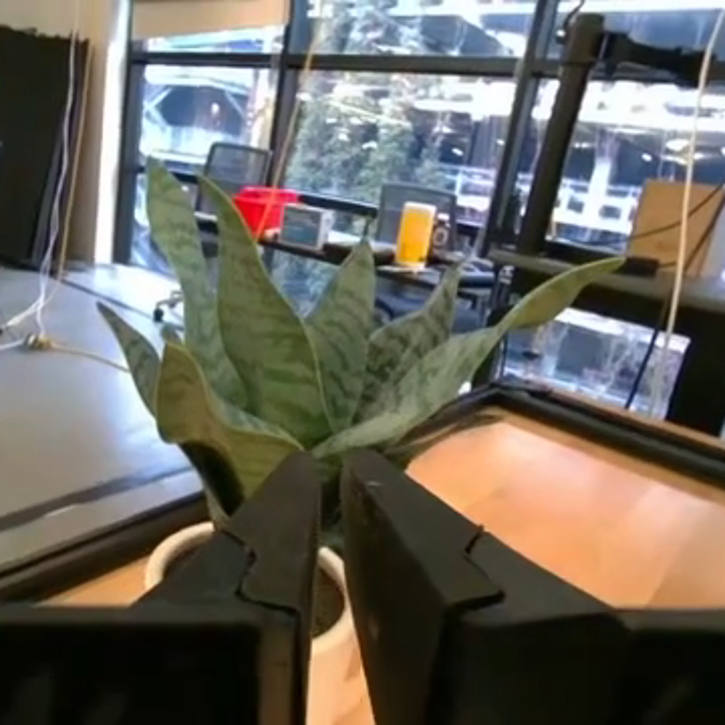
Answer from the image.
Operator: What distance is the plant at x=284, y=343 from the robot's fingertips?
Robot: 10.9 centimeters away.
